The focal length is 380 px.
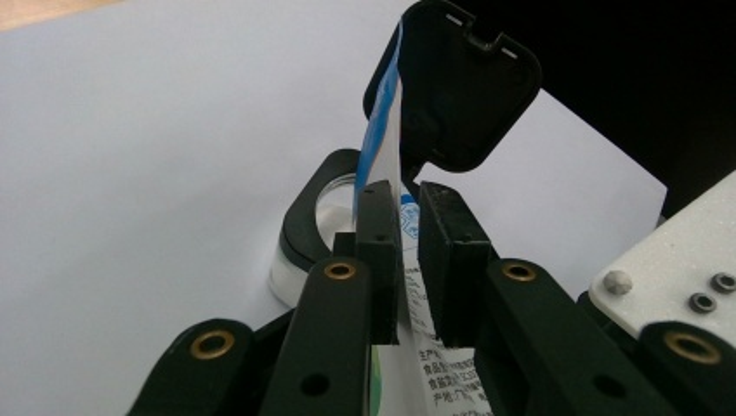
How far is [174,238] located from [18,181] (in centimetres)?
9.5

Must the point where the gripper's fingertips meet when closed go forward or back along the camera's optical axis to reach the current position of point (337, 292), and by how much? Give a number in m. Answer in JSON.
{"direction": "back", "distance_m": 0.044}

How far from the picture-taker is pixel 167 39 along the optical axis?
1.041 feet

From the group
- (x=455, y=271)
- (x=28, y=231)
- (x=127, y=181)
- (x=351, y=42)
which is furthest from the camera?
(x=351, y=42)

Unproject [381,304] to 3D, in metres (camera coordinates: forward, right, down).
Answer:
(0.081, 0.003, 0.021)

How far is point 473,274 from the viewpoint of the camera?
7.9 centimetres

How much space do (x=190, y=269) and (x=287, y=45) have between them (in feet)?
0.772

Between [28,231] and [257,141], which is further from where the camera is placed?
[257,141]

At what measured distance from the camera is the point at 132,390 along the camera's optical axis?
0.625ft

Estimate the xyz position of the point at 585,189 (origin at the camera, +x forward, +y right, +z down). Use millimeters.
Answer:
(392, 228, -19)

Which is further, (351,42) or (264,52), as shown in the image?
(351,42)

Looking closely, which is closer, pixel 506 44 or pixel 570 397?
pixel 570 397

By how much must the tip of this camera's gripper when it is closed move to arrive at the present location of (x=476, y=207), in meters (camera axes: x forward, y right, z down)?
(0.218, 0.085, -0.003)

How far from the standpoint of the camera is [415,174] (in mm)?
216

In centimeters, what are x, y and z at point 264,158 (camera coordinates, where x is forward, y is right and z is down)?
(28.7, -7.9, -3.8)

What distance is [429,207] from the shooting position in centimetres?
9.6

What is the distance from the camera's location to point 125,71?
0.287m

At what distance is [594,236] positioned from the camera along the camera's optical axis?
360 millimetres

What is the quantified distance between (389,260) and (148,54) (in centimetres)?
31.8

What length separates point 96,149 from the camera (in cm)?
24.9

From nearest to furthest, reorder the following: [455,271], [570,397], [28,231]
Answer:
[570,397]
[455,271]
[28,231]

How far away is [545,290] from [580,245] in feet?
1.067

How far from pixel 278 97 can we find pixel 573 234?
0.972 feet

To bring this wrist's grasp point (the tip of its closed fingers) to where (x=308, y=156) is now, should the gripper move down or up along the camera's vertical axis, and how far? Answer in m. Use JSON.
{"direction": "up", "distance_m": 0.043}

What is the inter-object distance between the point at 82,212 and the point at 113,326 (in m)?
0.075

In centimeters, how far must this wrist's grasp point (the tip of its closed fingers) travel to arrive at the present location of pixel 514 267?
4.3

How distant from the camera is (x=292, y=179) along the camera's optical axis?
0.935 ft
